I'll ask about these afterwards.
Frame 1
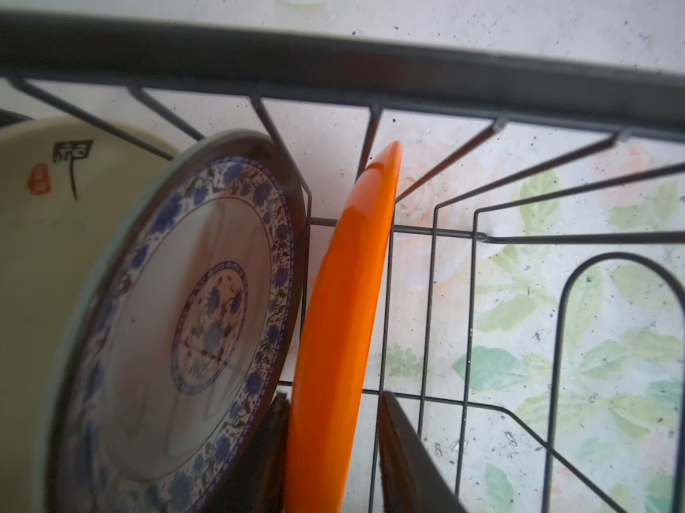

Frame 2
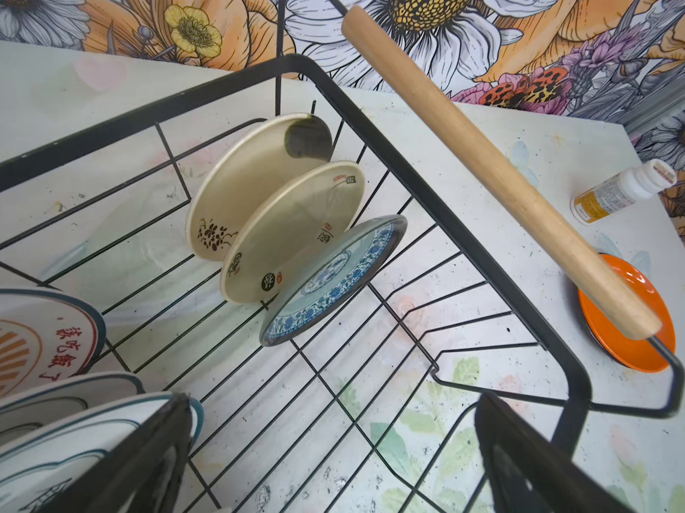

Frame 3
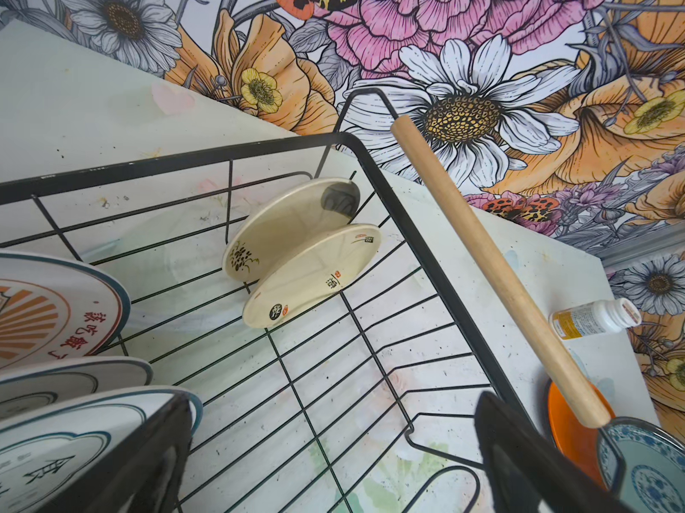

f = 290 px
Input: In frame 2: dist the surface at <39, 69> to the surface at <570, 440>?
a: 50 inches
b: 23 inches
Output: b: 23 inches
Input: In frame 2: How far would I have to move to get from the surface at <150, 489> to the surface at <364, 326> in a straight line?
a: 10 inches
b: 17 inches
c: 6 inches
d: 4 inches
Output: a: 10 inches
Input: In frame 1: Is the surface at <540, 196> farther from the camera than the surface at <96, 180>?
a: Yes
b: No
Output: a: Yes
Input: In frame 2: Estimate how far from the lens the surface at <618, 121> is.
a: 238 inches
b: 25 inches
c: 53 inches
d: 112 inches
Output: b: 25 inches
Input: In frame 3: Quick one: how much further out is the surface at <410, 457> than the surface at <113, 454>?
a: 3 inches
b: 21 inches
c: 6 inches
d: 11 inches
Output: d: 11 inches
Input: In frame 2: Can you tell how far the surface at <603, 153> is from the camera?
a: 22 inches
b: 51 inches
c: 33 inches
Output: a: 22 inches
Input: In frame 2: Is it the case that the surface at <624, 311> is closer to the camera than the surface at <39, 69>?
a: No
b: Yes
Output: b: Yes
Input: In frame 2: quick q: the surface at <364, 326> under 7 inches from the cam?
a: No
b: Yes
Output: a: No
